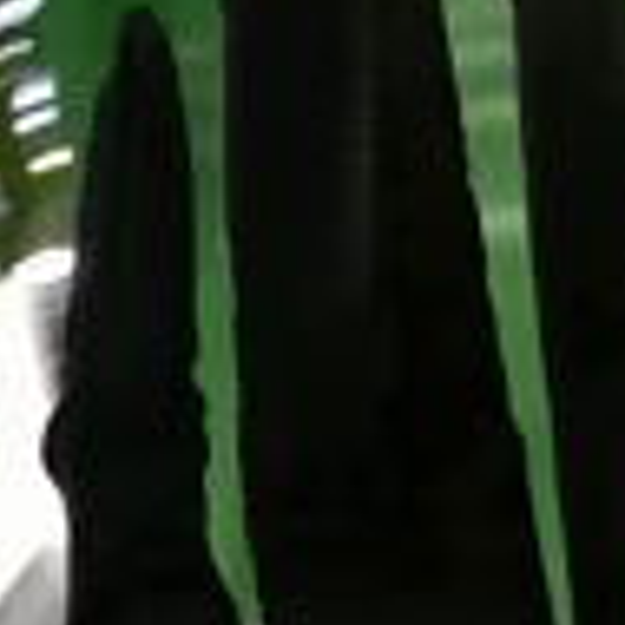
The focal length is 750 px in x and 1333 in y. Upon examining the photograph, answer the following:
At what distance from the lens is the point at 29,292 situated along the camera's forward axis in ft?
11.369

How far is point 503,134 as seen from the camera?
1109 millimetres

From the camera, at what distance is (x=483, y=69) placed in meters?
1.091

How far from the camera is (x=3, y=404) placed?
11.037 ft
